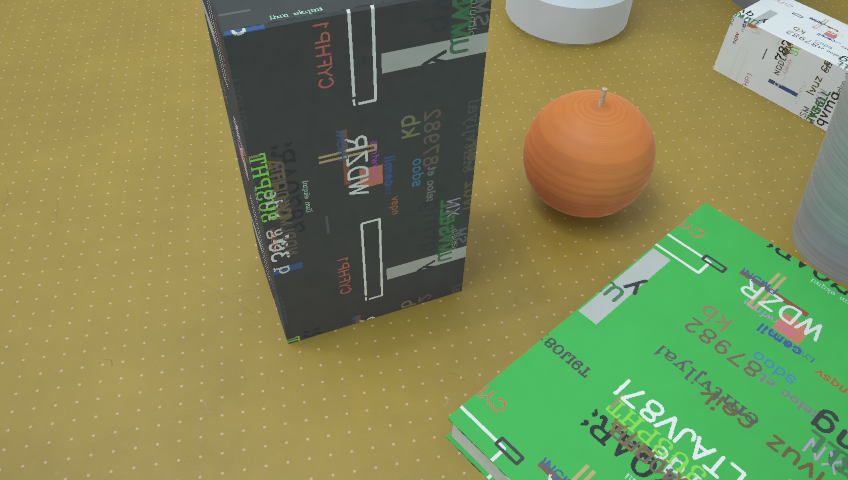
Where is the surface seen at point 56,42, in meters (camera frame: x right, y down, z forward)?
(-0.252, -0.135, 0.484)

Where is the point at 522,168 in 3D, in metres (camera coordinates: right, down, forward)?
(0.057, -0.041, 0.409)

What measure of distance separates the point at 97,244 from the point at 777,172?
0.379 metres

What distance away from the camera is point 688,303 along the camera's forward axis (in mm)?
324

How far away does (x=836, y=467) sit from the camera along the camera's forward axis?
272 millimetres

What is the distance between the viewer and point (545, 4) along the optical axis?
0.476m

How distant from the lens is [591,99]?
35.2 centimetres

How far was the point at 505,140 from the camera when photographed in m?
0.426

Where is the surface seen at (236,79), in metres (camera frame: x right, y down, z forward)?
(-0.058, -0.049, 0.217)

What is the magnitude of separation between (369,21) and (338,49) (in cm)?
1.3

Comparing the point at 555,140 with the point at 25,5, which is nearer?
the point at 555,140

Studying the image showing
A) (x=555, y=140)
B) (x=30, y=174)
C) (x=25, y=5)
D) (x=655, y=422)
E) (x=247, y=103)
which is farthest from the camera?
(x=25, y=5)

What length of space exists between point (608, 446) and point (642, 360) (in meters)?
0.045

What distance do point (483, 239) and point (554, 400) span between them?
108 millimetres

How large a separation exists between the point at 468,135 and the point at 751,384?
0.520 ft

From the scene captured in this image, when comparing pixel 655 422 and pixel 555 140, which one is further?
pixel 555 140

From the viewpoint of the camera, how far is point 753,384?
0.971ft

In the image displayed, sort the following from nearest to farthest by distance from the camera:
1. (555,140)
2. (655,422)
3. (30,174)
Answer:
1. (655,422)
2. (555,140)
3. (30,174)

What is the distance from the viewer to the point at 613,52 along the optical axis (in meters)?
0.492

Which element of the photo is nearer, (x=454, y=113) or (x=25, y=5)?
(x=454, y=113)

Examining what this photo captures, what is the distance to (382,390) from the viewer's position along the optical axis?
30.9 cm

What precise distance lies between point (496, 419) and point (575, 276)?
102 mm

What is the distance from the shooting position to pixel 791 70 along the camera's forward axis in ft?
1.434
